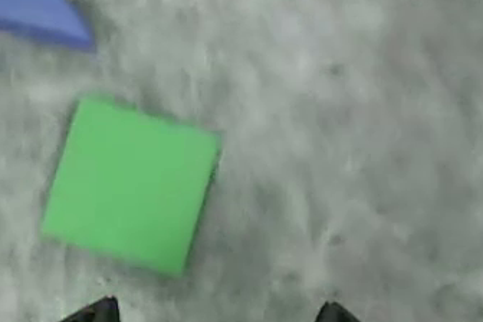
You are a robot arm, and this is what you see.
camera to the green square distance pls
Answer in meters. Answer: 0.161
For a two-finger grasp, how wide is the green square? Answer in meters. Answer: 0.037
